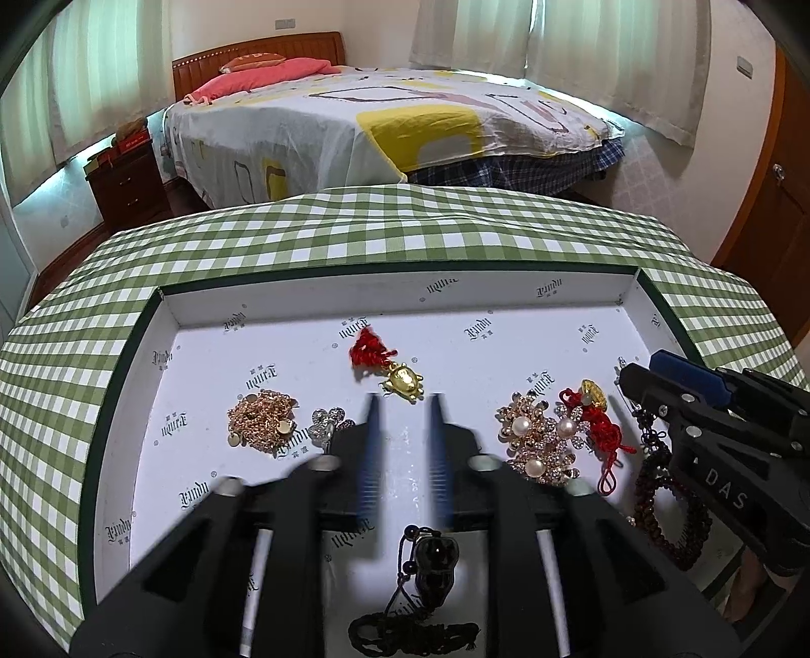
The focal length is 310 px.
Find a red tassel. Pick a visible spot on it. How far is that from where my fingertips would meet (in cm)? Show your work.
Where the fingertips would meet: pixel (405, 408), depth: about 13.1 cm
Red tassel: pixel (369, 355), depth: about 15.3 cm
Ahead = object depth - fingertip depth = 15.3 - 13.1 = 2.2 cm
Right of the fingertips: about -1.7 cm
Down from the fingertips: about -2.1 cm
Total distance = sqrt(ahead^2 + right^2 + down^2) = sqrt(2.2^2 + (-1.7)^2 + (-2.1)^2) = 3.5 cm
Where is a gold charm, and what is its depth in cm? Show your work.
Position in the image: (403, 382)
Edges: (387, 375), (423, 391)
Apparent size = sqrt((423 - 387)^2 + (391 - 375)^2) = 39 px
Physical size: about 1.9 cm
Distance = focal length * physical size / apparent size = 310 * 1.9 / 39 = 15.1 cm
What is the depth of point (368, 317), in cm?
18.2
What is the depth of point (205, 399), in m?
0.140
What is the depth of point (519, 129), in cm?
48.8
